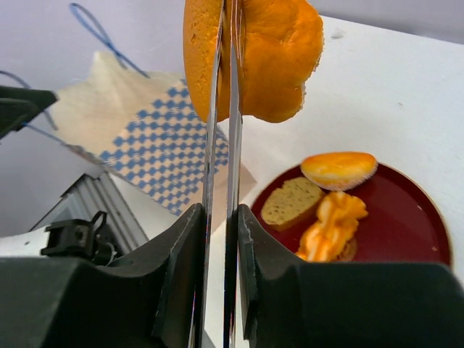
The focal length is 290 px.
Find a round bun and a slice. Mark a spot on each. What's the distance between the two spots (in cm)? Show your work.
Round bun: pixel (334, 170), depth ≈ 44.8 cm
Slice: pixel (292, 203), depth ≈ 48.7 cm
Difference in the image plane ≈ 8.0 cm
Depth difference = 48.7 − 44.8 = 3.9 cm
Total distance = √(difference in the image plane² + depth difference²) = √(8.0² + 3.9²) = 8.9 cm
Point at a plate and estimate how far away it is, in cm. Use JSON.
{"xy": [403, 230], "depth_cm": 41.6}
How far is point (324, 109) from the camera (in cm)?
58.8
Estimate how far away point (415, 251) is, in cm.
39.7
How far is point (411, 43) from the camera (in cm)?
57.6
